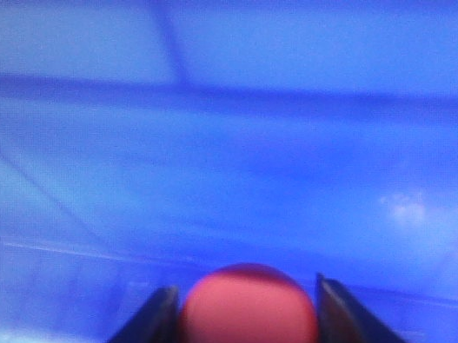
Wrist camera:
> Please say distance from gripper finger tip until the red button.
12mm
